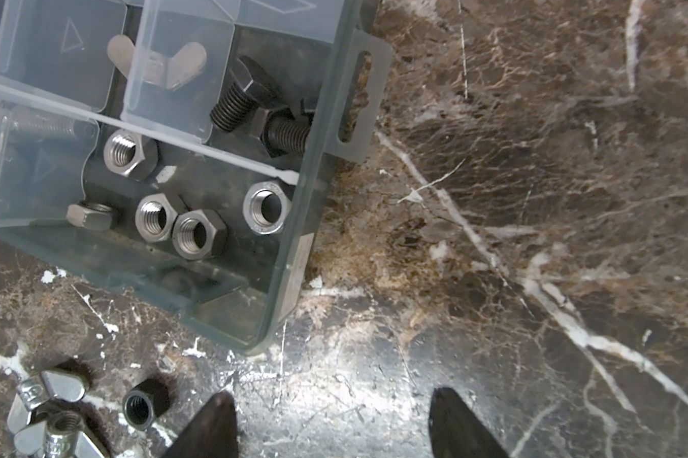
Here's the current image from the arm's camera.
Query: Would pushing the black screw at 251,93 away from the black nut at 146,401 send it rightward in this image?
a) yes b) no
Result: a) yes
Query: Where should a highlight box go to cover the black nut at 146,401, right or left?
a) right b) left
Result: b) left
